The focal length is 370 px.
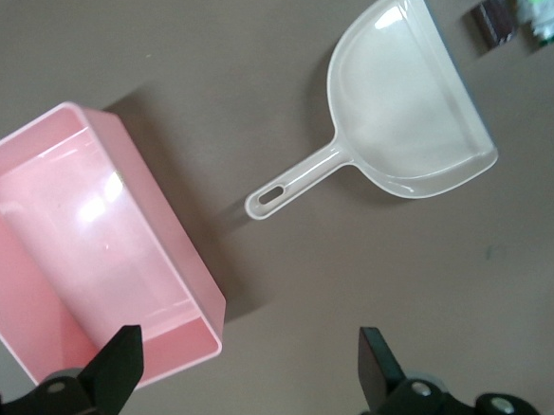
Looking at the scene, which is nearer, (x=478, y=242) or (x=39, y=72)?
(x=39, y=72)

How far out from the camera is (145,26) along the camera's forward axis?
428 mm

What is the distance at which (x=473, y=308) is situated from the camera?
513mm

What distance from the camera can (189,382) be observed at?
554 millimetres

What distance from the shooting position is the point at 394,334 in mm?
526

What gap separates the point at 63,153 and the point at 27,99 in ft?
0.253

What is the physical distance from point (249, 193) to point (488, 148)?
0.303 meters

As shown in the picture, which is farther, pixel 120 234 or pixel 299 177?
pixel 120 234

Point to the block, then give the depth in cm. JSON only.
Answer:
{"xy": [491, 24], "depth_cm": 41.3}

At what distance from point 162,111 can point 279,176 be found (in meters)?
0.166

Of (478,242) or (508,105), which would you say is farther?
(478,242)

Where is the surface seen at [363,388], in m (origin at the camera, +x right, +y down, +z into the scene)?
(0.034, 0.070, 0.141)

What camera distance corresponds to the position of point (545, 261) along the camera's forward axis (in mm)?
493

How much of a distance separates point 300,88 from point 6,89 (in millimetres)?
364

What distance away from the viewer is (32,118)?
45.8 centimetres

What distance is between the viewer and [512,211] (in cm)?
47.6

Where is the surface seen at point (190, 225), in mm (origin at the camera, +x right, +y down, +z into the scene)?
(-116, 23, 490)

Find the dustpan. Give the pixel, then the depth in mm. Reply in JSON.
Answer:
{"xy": [408, 111], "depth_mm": 447}

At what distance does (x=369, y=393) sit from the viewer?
0.133 m
